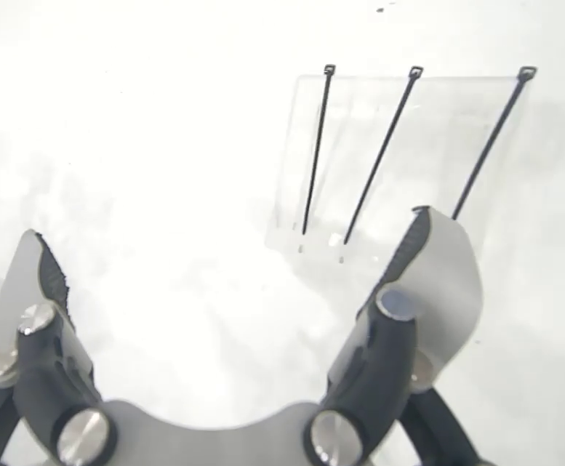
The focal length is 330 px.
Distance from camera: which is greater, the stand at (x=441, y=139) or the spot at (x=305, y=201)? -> The spot at (x=305, y=201) is further.
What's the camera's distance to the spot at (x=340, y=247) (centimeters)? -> It's about 20.8 cm away.
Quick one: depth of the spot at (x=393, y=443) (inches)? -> Around 8.2 in.
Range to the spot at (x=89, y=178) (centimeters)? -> It's 27.7 cm away.
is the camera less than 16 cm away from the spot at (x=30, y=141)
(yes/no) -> no
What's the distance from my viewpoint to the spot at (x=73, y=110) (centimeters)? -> 27.1 cm.
